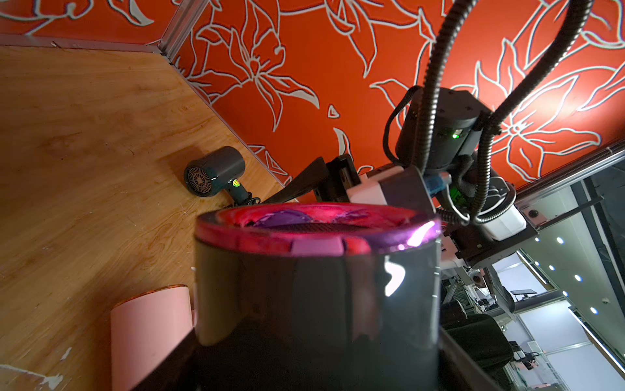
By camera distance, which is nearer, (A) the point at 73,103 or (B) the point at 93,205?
(B) the point at 93,205

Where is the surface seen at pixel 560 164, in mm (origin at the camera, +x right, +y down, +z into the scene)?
(740, -69, 664)

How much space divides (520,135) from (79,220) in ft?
3.254

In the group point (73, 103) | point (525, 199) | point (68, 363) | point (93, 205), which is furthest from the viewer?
point (525, 199)

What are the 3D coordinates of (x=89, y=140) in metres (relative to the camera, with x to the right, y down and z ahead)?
(-0.353, -0.070, 0.340)

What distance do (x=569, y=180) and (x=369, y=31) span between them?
0.721 meters

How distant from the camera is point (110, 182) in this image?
334mm

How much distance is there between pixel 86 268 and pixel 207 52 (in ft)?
1.971

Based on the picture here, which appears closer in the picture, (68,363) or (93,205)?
(68,363)

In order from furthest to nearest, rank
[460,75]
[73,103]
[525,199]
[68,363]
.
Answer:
[525,199], [460,75], [73,103], [68,363]

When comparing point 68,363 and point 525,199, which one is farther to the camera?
point 525,199

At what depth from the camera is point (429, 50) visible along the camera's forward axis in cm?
57.6

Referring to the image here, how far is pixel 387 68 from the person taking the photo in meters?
0.606

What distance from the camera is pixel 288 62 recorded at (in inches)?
24.74

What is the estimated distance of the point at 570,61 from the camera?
54.9cm

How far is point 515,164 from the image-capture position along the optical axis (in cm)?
67.9

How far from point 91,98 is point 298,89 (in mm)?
457

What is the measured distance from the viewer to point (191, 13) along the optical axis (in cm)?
58.8

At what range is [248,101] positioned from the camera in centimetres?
69.2

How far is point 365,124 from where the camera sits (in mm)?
680

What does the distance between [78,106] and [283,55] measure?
459mm

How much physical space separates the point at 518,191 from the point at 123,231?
103.0 centimetres

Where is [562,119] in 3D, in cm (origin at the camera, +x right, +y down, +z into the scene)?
(68.5, -18.2, 60.9)
